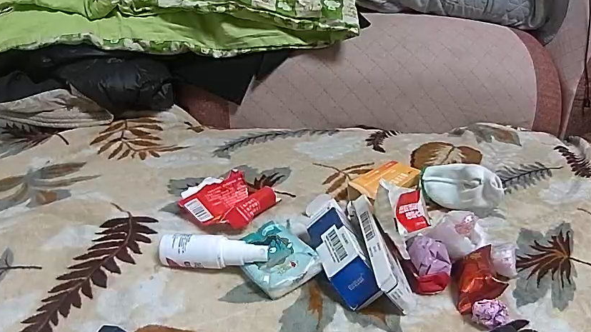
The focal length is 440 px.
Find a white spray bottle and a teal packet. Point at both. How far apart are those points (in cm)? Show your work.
White spray bottle: pixel (204, 250), depth: about 38.1 cm
Teal packet: pixel (282, 259), depth: about 38.6 cm
Gap in the image plane: about 7.0 cm
Depth gap = 38.6 - 38.1 = 0.5 cm
Total distance = sqrt(gap in the image plane^2 + depth gap^2) = sqrt(7.0^2 + 0.5^2) = 7.0 cm
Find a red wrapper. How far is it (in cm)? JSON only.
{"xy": [225, 198], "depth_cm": 48.0}
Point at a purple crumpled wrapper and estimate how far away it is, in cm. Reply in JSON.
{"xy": [489, 313], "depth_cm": 34.2}
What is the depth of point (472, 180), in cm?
49.9
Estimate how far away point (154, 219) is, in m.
0.452
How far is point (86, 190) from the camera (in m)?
0.485
